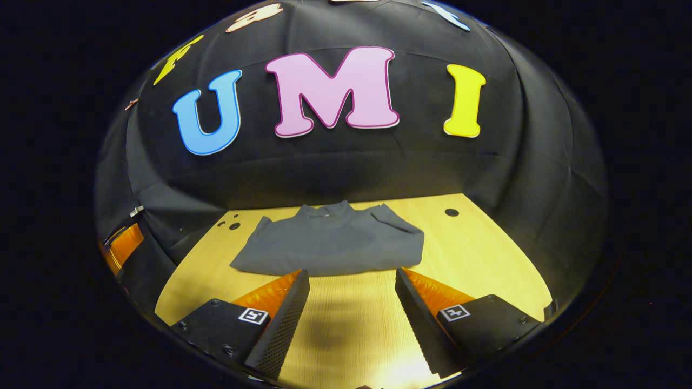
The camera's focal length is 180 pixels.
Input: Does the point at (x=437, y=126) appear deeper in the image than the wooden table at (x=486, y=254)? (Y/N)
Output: Y
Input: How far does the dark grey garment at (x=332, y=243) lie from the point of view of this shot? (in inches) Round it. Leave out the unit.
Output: 18
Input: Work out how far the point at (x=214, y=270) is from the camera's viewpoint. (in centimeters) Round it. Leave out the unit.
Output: 37
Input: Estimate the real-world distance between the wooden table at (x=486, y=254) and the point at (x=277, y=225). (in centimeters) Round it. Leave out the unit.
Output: 66
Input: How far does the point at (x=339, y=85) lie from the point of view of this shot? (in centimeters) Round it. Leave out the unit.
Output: 36
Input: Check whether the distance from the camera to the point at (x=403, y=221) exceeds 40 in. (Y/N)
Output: N
